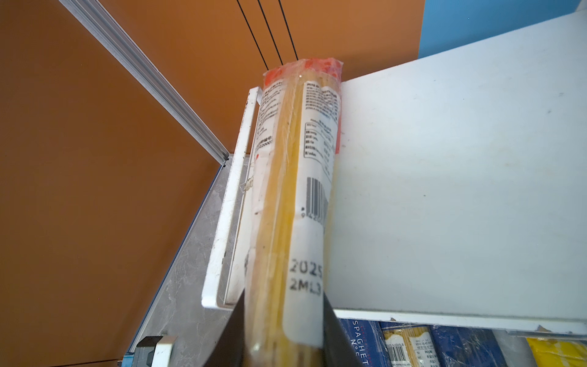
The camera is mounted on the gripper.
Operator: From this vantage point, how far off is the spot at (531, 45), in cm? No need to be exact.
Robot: 16
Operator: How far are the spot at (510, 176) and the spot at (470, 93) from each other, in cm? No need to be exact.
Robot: 7
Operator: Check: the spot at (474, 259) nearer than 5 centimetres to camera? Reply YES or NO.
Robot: NO.
